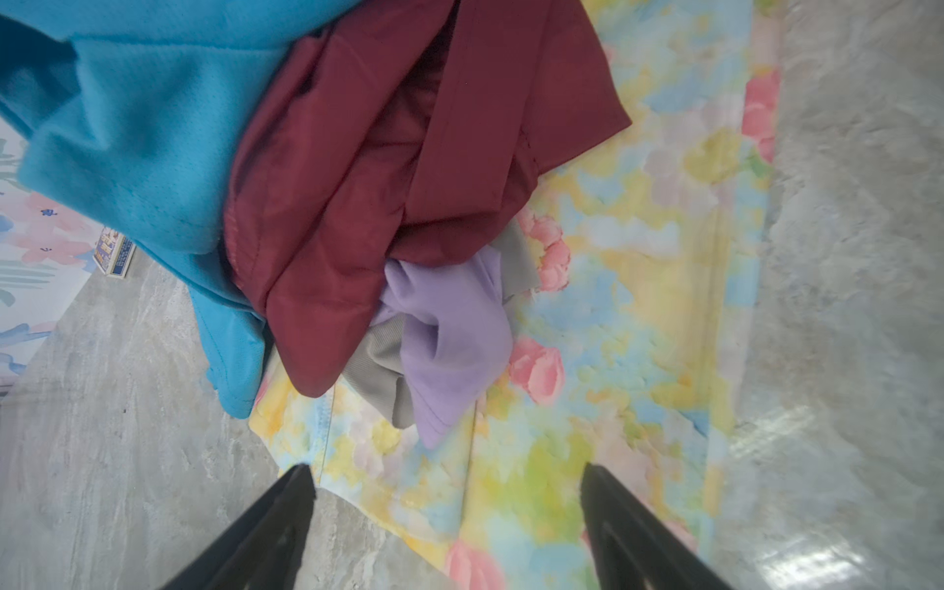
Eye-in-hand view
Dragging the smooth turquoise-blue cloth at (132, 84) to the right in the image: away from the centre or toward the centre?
toward the centre
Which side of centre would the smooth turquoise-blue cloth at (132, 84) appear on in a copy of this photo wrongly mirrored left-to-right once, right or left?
right
